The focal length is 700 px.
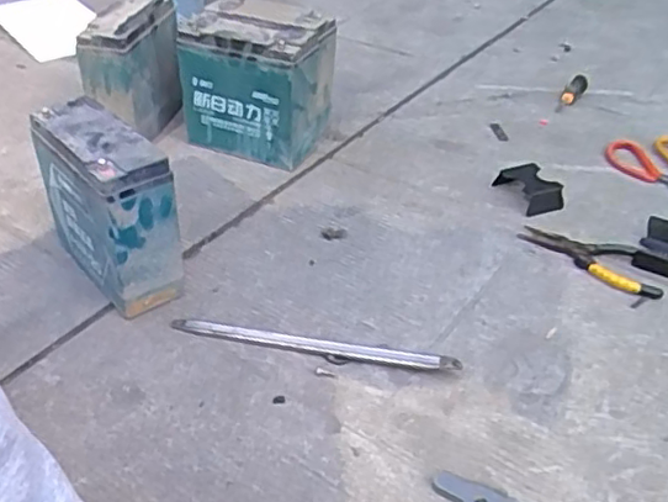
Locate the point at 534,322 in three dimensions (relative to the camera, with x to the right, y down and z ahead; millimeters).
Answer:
(208, 78, 756)

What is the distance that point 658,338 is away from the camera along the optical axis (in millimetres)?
748

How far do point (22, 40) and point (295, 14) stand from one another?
0.64m

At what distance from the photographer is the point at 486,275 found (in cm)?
82.0

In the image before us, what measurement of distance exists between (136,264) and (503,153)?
583 mm

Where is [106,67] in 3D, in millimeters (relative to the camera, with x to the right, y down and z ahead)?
(-301, -238, 920)

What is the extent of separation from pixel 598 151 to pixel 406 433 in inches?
24.21

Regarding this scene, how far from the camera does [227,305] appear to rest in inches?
29.66

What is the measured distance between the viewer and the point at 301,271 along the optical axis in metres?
0.81

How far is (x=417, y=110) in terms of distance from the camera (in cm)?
113.7

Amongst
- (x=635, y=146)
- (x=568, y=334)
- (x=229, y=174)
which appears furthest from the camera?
(x=635, y=146)

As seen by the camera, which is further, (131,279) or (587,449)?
(131,279)

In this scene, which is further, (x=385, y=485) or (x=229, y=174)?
(x=229, y=174)

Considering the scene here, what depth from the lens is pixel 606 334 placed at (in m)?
0.75

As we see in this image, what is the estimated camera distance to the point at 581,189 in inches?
38.45

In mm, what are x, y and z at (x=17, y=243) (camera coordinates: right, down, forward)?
(-387, -8, 826)

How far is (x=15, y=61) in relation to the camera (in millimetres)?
1244

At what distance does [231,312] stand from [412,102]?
0.56 meters

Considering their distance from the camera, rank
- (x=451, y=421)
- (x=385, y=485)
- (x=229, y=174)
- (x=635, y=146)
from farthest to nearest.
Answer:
1. (x=635, y=146)
2. (x=229, y=174)
3. (x=451, y=421)
4. (x=385, y=485)

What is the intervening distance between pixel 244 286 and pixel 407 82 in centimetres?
59.7

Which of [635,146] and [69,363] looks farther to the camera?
[635,146]

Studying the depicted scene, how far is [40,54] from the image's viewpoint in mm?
1281

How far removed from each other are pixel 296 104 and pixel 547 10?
825 millimetres
